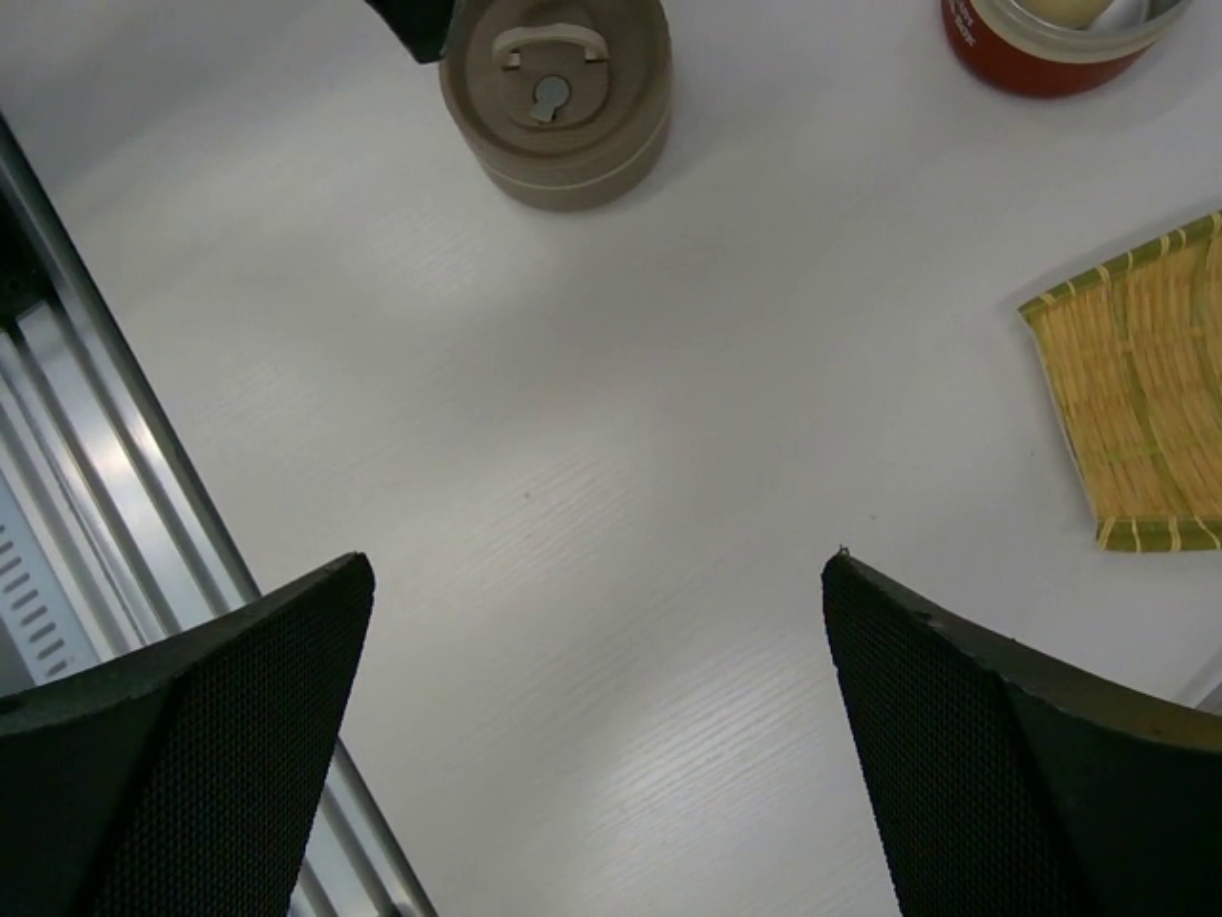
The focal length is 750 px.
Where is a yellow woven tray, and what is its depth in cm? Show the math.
Position in the image: (1127, 333)
Opposite edges: (1121, 256), (1121, 549)
Size in pixels = 549 - 256 = 293 px
Real size ≈ 14.2 cm
Distance = focal length * real size / size in pixels = 750 * 14.2 / 293 = 36.3 cm
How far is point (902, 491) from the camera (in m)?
0.39
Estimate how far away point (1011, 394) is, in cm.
39.0
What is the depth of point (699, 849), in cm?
38.2
